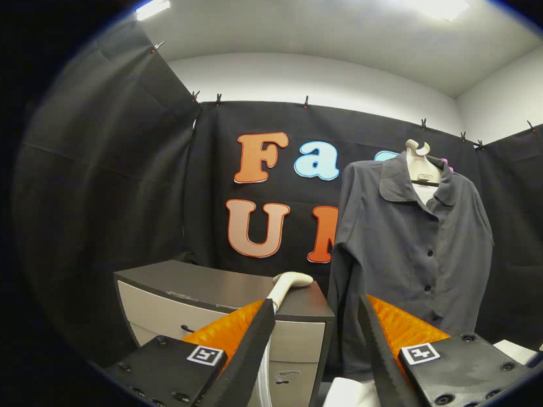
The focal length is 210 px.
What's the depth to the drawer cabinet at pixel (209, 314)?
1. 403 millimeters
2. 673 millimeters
1.

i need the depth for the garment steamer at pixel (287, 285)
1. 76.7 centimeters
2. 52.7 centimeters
2.

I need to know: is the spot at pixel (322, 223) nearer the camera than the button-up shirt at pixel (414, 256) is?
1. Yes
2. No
2.

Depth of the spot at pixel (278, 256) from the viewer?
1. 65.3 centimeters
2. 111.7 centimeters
2.

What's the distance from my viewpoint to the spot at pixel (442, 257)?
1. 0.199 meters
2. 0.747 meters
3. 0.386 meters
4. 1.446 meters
3.

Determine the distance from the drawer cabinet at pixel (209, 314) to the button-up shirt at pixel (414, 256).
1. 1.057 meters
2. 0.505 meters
2.

